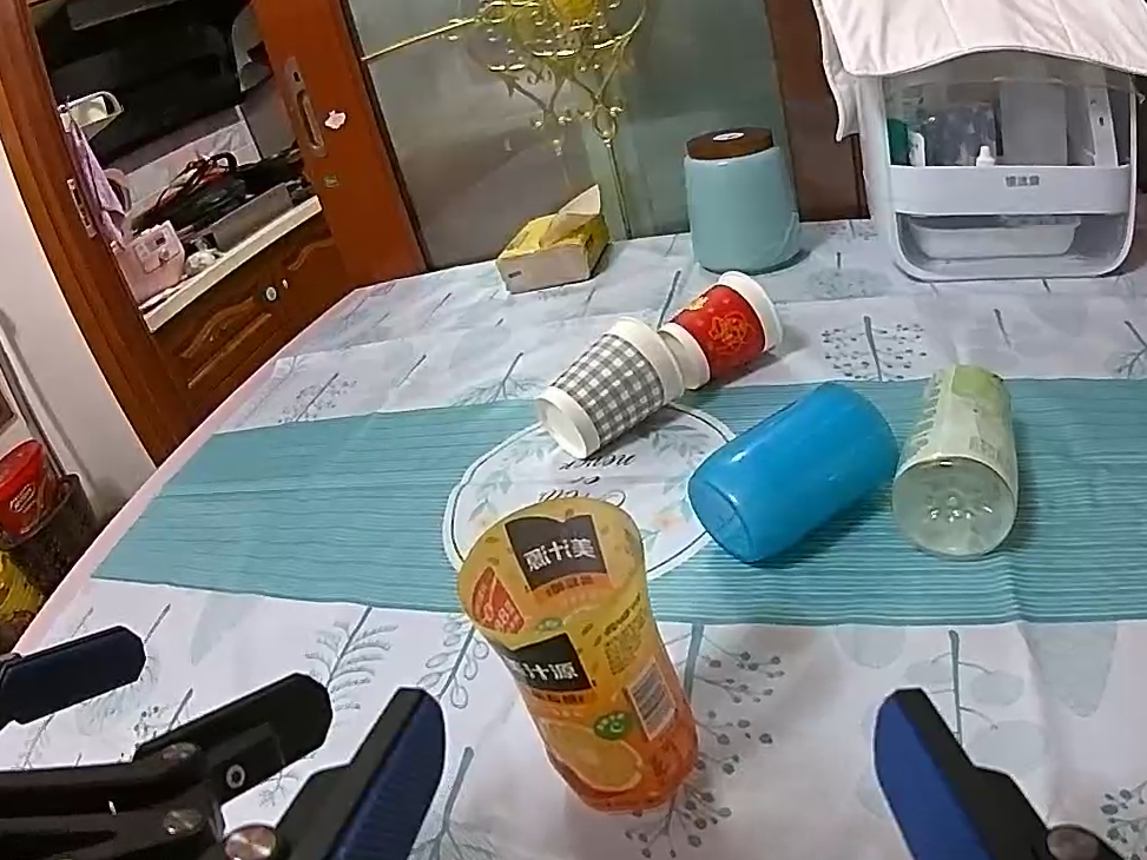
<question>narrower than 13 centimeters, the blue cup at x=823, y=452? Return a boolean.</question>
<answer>True</answer>
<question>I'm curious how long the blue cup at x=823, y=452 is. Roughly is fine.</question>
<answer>The actual length of the blue cup at x=823, y=452 is close to 12 centimeters.</answer>
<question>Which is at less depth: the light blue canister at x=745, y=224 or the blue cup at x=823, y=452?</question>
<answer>Comparing the light blue canister at x=745, y=224 with the blue cup at x=823, y=452, the nearer to the camera is the blue cup.</answer>
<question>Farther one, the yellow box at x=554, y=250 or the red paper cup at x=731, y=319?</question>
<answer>Seen from the camera, of the yellow box at x=554, y=250 and the red paper cup at x=731, y=319 the further one is the yellow box.</answer>
